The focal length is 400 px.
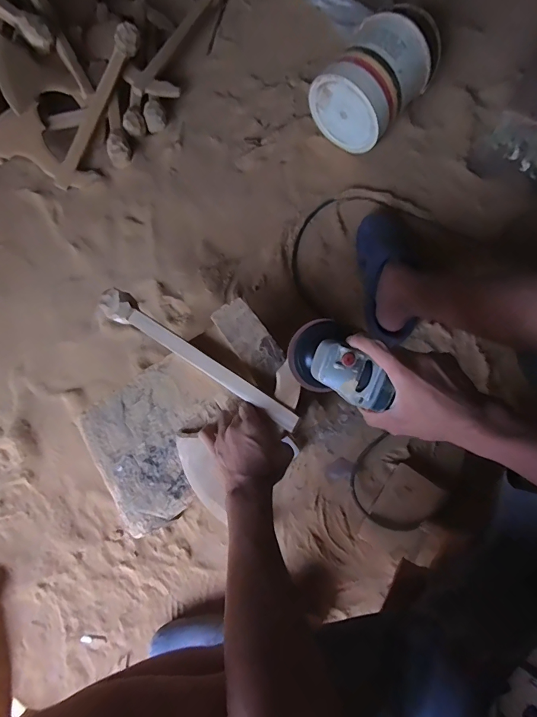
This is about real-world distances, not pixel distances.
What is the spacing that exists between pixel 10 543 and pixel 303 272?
740 mm

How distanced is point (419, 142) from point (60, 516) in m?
1.075

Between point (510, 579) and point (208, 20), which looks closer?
point (510, 579)

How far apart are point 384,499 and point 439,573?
24.1 centimetres

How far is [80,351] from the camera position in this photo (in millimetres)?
804

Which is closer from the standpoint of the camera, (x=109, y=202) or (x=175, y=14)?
(x=109, y=202)

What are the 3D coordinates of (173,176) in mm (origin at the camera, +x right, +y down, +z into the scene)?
(-215, -410, 912)

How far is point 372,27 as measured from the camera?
2.574ft

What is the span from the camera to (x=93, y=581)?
2.254ft

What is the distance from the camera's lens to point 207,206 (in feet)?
2.887

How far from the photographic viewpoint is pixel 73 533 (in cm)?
71.3

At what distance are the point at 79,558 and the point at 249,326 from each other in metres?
0.503

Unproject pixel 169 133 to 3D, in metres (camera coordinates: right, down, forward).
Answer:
(-0.232, -0.525, 0.945)

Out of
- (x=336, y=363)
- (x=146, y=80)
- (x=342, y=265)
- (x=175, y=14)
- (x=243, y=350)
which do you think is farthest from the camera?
(x=175, y=14)

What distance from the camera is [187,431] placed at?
601 millimetres

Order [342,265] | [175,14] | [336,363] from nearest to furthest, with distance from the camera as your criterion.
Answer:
1. [336,363]
2. [342,265]
3. [175,14]

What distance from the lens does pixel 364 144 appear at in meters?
0.867

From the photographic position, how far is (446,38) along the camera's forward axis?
3.339 feet

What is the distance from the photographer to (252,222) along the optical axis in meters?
0.872

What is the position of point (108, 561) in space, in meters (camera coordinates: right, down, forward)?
(-0.277, 0.351, 0.699)

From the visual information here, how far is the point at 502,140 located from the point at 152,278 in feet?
2.484

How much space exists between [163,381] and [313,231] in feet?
1.560
